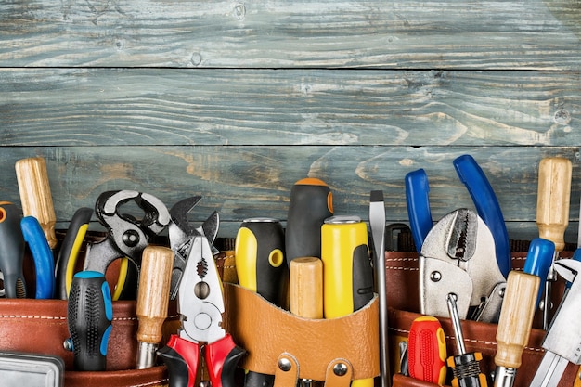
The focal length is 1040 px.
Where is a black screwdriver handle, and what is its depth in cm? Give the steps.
Location: (89, 320)
Edges: (89, 271), (90, 370)
Span in the image = sqrt((90 - 89)^2 + (370 - 271)^2) = 99 px
Real span ≈ 9.9 cm
Distance from the camera = focal length * real span / span in the image = 1040 * 9.9 / 99 = 104.0 cm
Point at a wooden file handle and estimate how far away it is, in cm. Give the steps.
Location: (153, 292)
Edges: (148, 342), (159, 246)
Span in the image = sqrt((159 - 148)^2 + (342 - 246)^2) = 97 px
Real span ≈ 9.9 cm
Distance from the camera = focal length * real span / span in the image = 1040 * 9.9 / 97 = 106.1 cm
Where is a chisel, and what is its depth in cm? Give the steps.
Location: (553, 214)
Edges: (546, 328), (555, 157)
Span in the image = sqrt((555 - 546)^2 + (328 - 157)^2) = 171 px
Real span ≈ 18.9 cm
Distance from the camera = focal length * real span / span in the image = 1040 * 18.9 / 171 = 114.9 cm
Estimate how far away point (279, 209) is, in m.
1.29
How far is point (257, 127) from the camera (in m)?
1.28
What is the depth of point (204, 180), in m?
1.28
